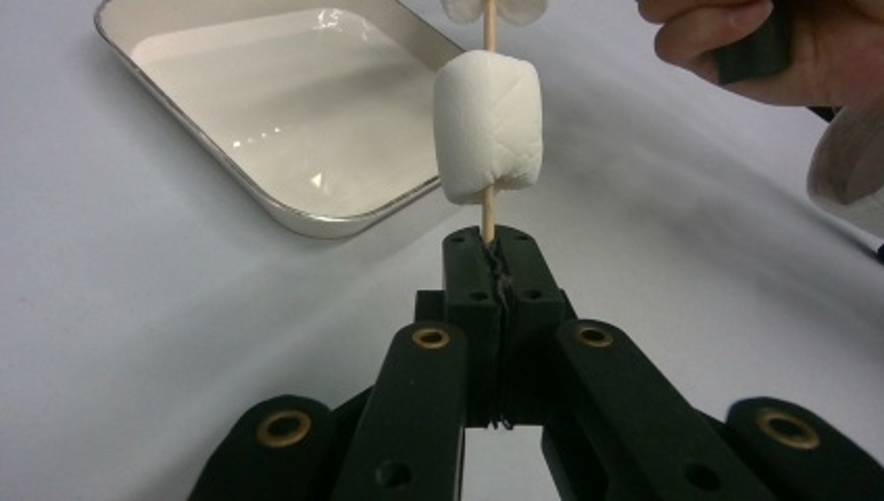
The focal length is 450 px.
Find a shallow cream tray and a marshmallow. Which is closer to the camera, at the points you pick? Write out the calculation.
Shallow cream tray: pixel (292, 78), depth ≈ 21.8 cm
Marshmallow: pixel (486, 99), depth ≈ 9.7 cm
Comparison: 9.7 < 21.8
Answer: marshmallow
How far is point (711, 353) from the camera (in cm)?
19.5
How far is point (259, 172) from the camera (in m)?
0.177
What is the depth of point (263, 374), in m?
0.133
